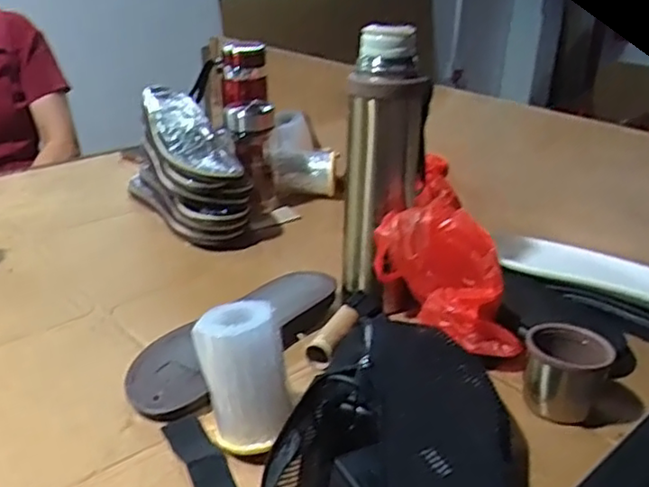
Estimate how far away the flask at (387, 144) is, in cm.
69.6
